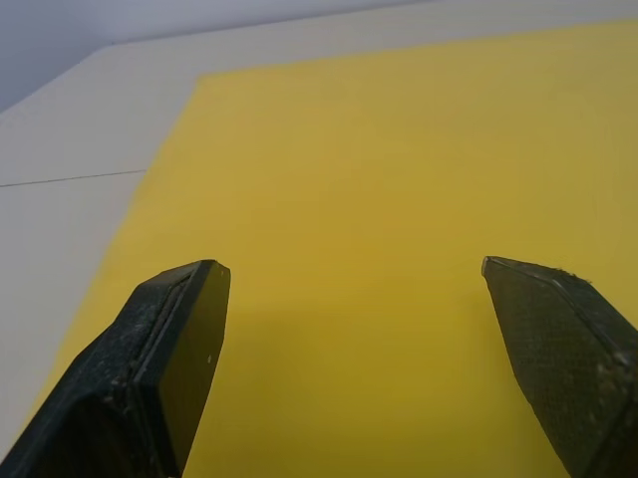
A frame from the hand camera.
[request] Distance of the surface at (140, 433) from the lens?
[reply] 2.3 in from the camera.
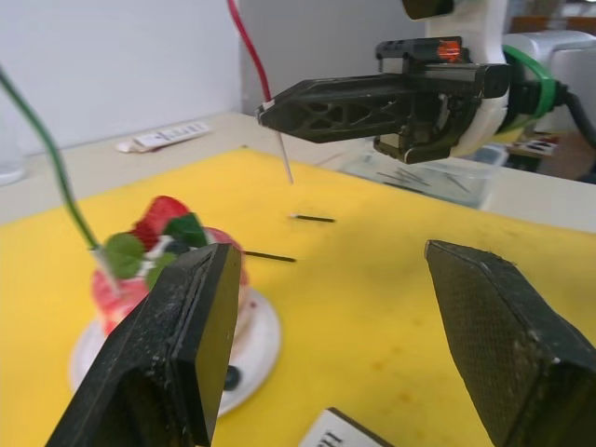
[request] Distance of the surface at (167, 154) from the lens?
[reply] 24.1 in from the camera.
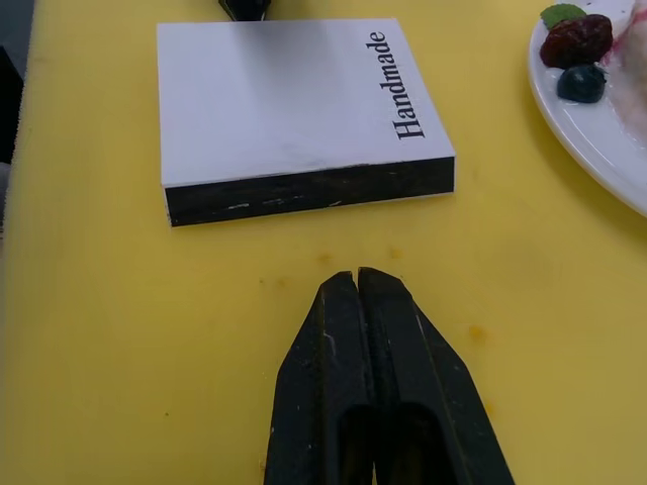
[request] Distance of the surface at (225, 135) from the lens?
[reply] 4.7 in from the camera.
